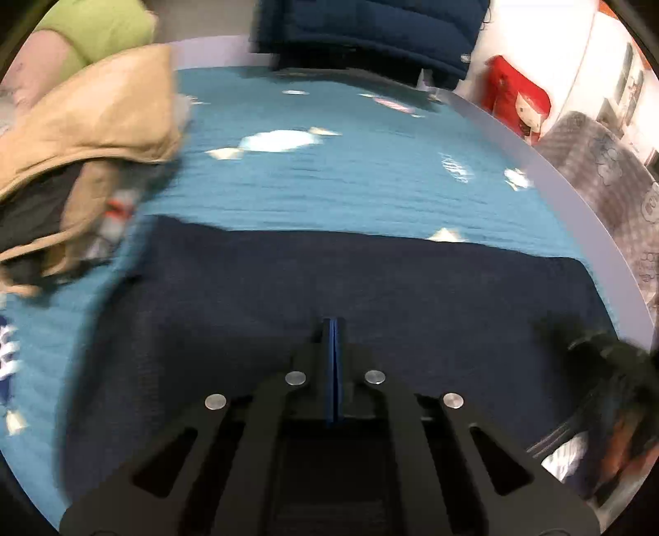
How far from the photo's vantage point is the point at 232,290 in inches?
5.50

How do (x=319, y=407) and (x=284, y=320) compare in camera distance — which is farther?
(x=284, y=320)

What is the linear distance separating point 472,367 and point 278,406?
0.129 m

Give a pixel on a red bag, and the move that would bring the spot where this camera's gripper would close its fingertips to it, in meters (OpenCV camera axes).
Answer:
(516, 98), offset (0.768, -0.726, 0.515)

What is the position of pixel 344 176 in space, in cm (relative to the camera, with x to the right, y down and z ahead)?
(1.6, -9.7, 25.9)

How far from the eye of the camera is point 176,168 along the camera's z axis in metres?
0.218

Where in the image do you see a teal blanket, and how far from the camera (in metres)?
(350, 185), 0.250 metres

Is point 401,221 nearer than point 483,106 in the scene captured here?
Yes

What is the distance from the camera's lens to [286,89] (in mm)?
482

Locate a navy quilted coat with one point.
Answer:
(363,29)

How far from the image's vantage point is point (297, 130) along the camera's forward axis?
12.78 inches

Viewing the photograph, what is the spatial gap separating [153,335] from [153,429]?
0.174 feet

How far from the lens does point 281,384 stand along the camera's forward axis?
0.249ft

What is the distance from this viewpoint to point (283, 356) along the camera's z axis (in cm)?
12.2

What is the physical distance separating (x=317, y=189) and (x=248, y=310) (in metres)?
0.144

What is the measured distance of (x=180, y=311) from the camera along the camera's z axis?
12.5cm

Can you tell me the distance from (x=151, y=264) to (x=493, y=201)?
1.348 ft

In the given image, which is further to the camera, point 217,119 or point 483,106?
point 483,106

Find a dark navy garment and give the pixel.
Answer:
(370, 280)

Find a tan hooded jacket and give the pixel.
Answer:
(95, 123)

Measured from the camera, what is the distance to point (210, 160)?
0.236 meters

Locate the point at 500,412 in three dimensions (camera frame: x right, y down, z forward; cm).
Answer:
(11.0, 9.3, 11.6)
